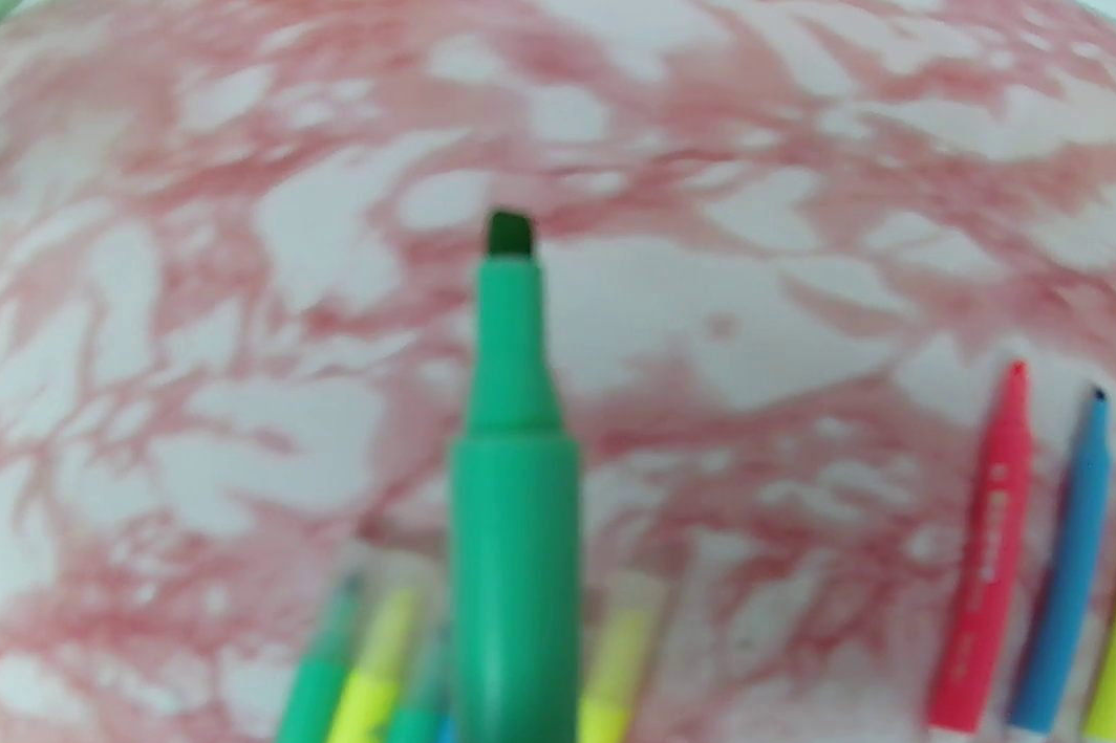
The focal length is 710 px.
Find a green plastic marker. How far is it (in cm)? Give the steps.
Pixel: (513, 461)
Opposite edges: (455, 617), (579, 617)
Size in the image = 579 - 455 = 124 px
Physical size ≈ 1.3 cm
Distance = focal length · physical size / size in the image = 710 · 1.3 / 124 = 7.4 cm
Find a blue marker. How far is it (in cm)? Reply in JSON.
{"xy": [1054, 640], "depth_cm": 15.2}
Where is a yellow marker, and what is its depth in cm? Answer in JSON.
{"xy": [373, 685], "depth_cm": 17.9}
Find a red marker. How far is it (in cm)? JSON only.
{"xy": [1008, 451], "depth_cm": 16.9}
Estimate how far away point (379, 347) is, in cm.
21.8
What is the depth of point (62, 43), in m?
0.320
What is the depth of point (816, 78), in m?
0.224
